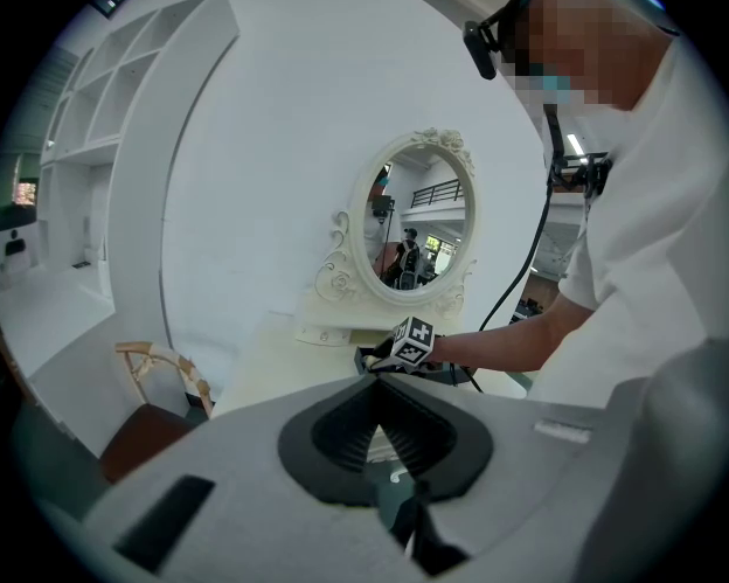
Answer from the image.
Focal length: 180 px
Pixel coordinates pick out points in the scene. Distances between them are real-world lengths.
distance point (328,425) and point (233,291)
75.6 cm

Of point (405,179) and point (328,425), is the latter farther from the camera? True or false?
false

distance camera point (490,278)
85.7 cm

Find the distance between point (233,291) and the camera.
61.8 cm

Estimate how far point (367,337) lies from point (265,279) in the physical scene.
44.5 cm

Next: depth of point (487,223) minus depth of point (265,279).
12.4 cm

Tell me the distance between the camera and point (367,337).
64.6 cm

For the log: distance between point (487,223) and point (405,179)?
48.0 cm

